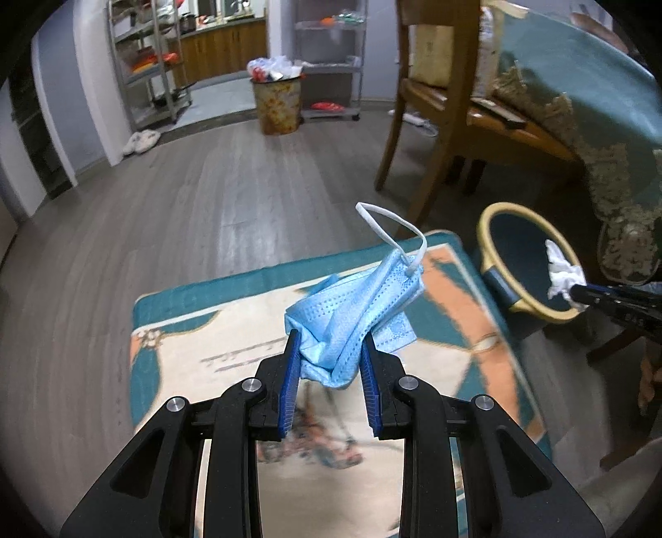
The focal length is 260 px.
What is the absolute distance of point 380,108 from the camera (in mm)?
1323

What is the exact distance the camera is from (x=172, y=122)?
4.424 ft

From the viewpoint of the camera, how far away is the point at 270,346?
280 mm

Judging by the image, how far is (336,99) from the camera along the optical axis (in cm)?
118.8

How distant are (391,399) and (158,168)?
136.8 centimetres

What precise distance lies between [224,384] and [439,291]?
29.7 centimetres

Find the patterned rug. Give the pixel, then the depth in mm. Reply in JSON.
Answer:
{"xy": [199, 331], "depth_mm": 283}

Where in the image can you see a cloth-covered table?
[579, 91]

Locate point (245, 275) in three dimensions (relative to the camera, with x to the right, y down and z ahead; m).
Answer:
(-0.115, 0.003, 0.328)

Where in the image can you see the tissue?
(561, 273)

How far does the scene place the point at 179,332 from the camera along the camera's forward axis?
27.8 cm

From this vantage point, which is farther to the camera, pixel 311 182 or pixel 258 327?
pixel 311 182

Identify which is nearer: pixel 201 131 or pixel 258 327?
pixel 258 327

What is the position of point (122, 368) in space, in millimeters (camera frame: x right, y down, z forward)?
(-524, 238, 440)

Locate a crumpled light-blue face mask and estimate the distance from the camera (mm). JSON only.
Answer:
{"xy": [356, 306], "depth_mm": 119}

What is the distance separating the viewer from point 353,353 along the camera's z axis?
112mm

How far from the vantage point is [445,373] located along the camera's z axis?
0.863 ft

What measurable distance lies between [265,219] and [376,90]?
118.2 centimetres

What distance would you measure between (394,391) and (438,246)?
337 millimetres

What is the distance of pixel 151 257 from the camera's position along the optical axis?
0.643 metres

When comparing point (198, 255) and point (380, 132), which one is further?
point (380, 132)
